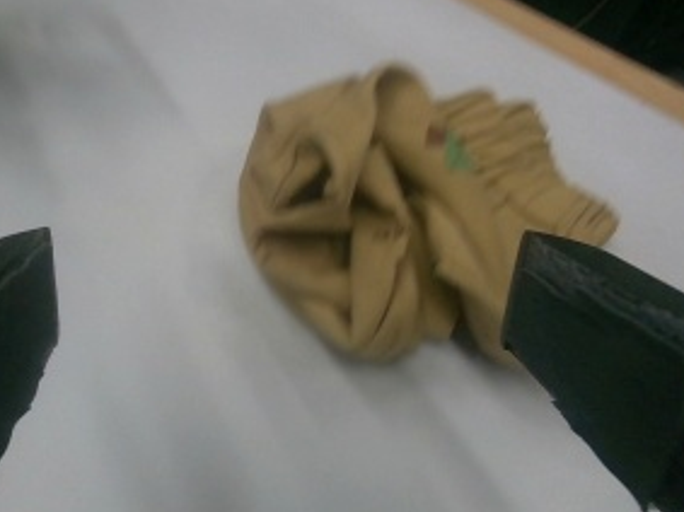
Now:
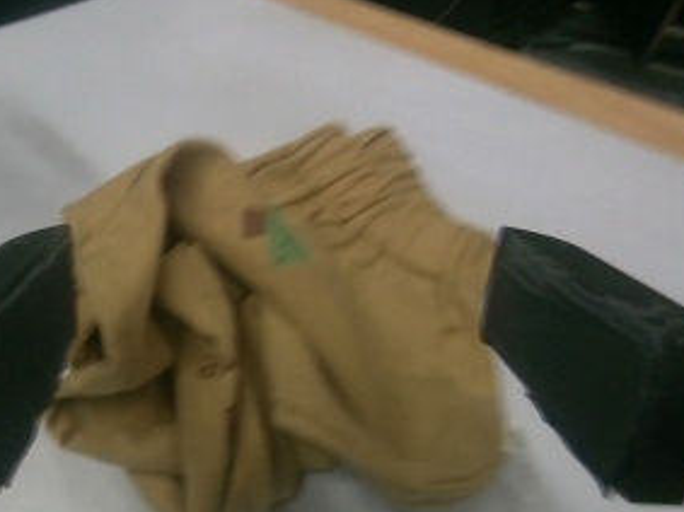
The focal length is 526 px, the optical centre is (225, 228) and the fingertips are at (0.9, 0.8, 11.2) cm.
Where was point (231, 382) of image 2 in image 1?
[404, 242]
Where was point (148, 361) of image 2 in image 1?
[341, 217]
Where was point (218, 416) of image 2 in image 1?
[390, 264]
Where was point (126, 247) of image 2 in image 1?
[346, 130]
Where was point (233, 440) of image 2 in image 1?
[395, 285]
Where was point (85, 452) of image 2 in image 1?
[275, 277]
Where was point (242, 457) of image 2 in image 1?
[399, 299]
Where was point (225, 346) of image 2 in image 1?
[404, 217]
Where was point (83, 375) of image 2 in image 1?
[297, 212]
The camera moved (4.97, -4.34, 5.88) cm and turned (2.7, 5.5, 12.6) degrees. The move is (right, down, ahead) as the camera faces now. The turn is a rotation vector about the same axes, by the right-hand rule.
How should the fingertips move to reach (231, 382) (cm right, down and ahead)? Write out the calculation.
Same point in image 1: (404, 242)
Lens distortion: small
Corrected for the turn = (404, 242) rotated by (-2.7, -5.5, -12.6) degrees = (351, 233)
Parallax in y = 233 - 382 = -149 px
Pixels from centre = 233 - 228 = 5 px
Depth = (focal length × move down - pixels from centre × move ahead) / parallax = (526 × (-4.34) - 5 × 5.88) / (-149) = (-2282.84 - 29.4) / (-149) = -2312.24 / (-149) = 15.5 cm
Right of the camera = (x - centre x) × depth / focal length = (231 - 225) × 15.5 / 526 = 0.2 cm
Down from the camera = (y - centre y) × depth / focal length = (382 - 228) × 15.5 / 526 = 4.5 cm
Offset = (right, down, depth) - fingertips = (0.2, 4.5, 15.5) - (0.9, 0.8, 11.2) = (-0.7, 3.7, 4.3) cm
Between the fingers? no
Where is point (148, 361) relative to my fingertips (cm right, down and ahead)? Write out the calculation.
Same point in image 1: (341, 217)
Lens distortion: small
Corrected for the turn = (341, 217) rotated by (-2.7, -5.5, -12.6) degrees = (287, 222)
Parallax in x = 287 - 148 = 139 px
Pixels from centre = 287 - 225 = 62 px
Depth = (focal length × move right - pixels from centre × move ahead) / parallax = (526 × 4.97 - 62 × 5.88) / 139 = (2614.22 - 364.56) / 139 = 2249.66 / 139 = 16.2 cm
Right of the camera = (x - centre x) × depth / focal length = (148 - 225) × 16.2 / 526 = -2.4 cm
Down from the camera = (y - centre y) × depth / focal length = (361 - 228) × 16.2 / 526 = 4.1 cm
Offset = (right, down, depth) - fingertips = (-2.4, 4.1, 16.2) - (0.9, 0.8, 11.2) = (-3.3, 3.3, 5.0) cm
Between the fingers? no
